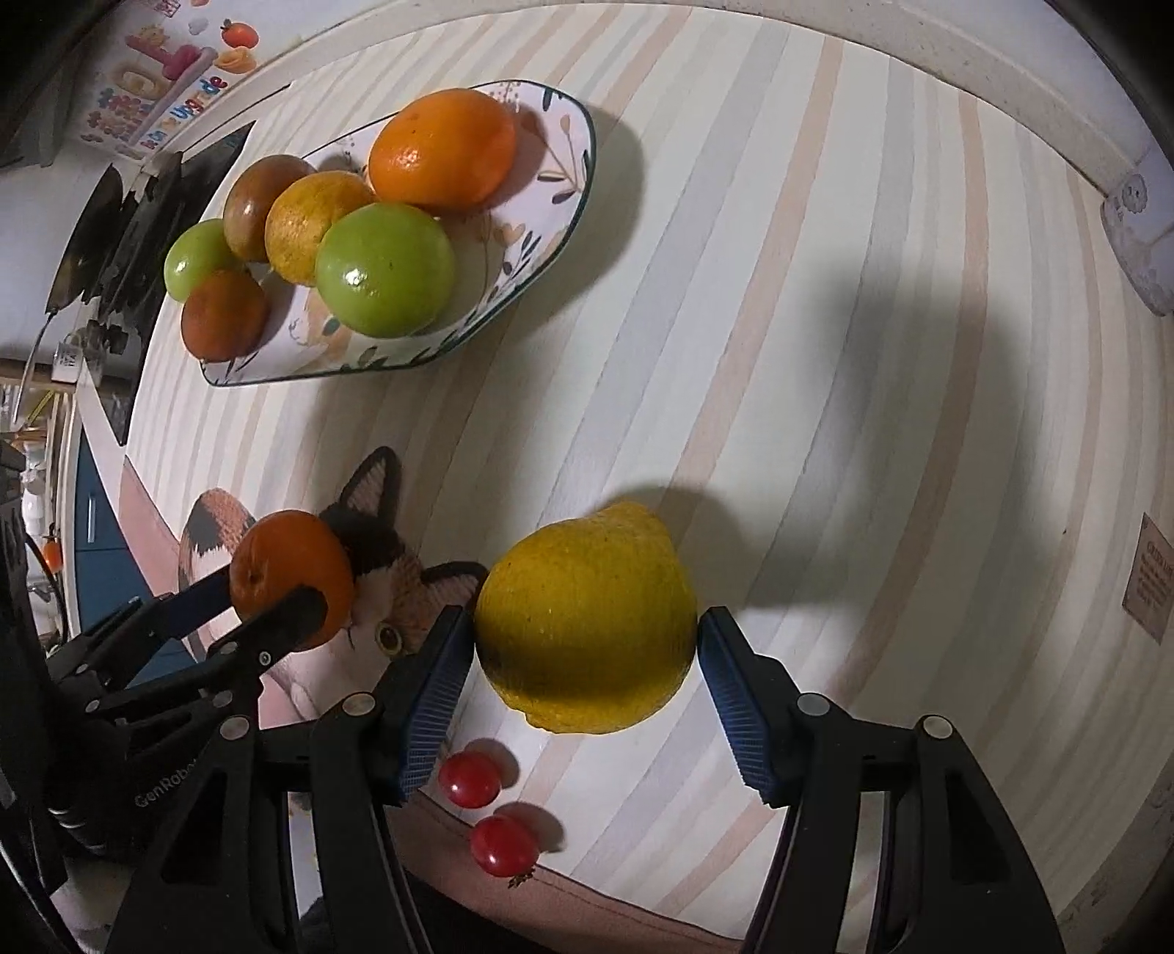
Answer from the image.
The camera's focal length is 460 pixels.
Looking from the camera, on which side of the yellow lemon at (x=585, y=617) would you find the calico cat, right or left? left
Would it be a mistake to describe the calico cat as being to the left of the yellow lemon in this photo? no
To make the yellow lemon as far from the camera as the calico cat, which way would the yellow lemon need to move, toward the camera or away from the camera? away from the camera
